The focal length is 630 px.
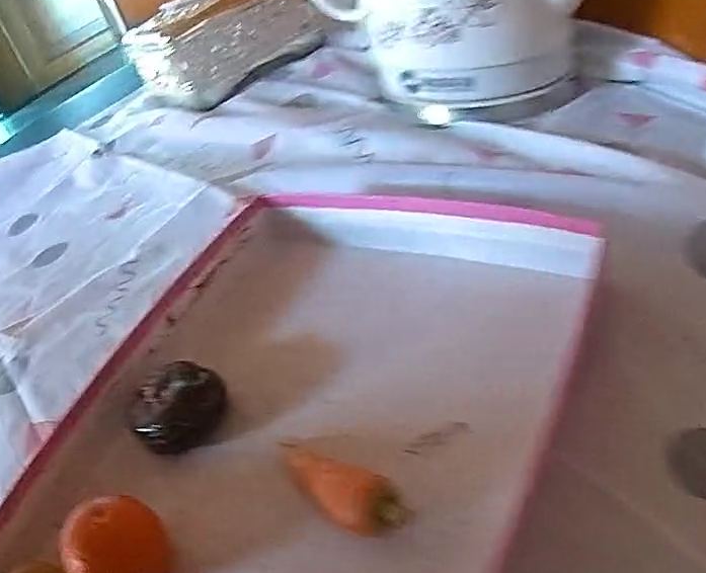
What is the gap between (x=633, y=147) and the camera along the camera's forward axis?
0.362 metres

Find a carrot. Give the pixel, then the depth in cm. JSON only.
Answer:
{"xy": [347, 488], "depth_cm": 19.3}

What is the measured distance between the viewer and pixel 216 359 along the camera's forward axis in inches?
11.32

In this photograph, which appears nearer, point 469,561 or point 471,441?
point 469,561

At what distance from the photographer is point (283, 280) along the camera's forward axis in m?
0.322

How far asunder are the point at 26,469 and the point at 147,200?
274 millimetres

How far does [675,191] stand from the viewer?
0.911 feet

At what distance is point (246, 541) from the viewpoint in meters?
0.208

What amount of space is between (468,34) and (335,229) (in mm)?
171

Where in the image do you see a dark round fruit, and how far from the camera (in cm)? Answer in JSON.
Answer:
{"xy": [180, 407], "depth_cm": 23.8}

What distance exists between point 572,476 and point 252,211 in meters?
0.219

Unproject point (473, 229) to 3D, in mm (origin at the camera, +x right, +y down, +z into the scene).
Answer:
(56, -29, 292)

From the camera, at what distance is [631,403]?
0.219m

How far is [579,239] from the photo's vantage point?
10.38 inches

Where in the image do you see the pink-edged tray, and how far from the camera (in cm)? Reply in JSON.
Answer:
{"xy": [482, 449], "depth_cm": 21.5}

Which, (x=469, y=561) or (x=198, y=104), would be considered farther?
(x=198, y=104)

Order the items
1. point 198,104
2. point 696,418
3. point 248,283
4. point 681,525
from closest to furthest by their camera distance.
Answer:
point 681,525 → point 696,418 → point 248,283 → point 198,104

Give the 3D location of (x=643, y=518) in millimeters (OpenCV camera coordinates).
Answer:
(99, 72, 182)

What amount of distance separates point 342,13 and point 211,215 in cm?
21.4

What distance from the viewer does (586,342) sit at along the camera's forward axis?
0.804 ft
